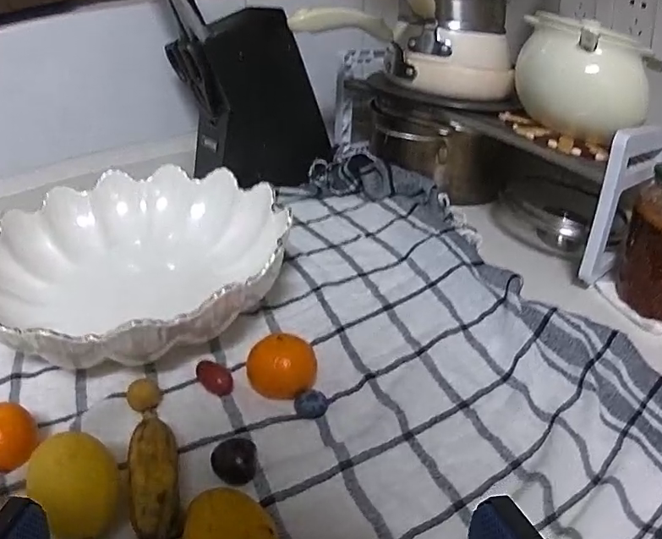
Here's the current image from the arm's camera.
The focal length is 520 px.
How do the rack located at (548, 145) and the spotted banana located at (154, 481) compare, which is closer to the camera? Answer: The spotted banana.
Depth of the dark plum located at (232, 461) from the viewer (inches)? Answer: Around 11.0 in.
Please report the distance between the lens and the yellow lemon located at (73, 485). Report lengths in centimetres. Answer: Around 22.1 cm.
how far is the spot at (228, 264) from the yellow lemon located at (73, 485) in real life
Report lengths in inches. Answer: Around 11.0 in.
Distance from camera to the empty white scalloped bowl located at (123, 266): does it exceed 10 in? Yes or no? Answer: Yes.
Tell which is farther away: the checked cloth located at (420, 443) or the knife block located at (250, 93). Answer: The knife block.
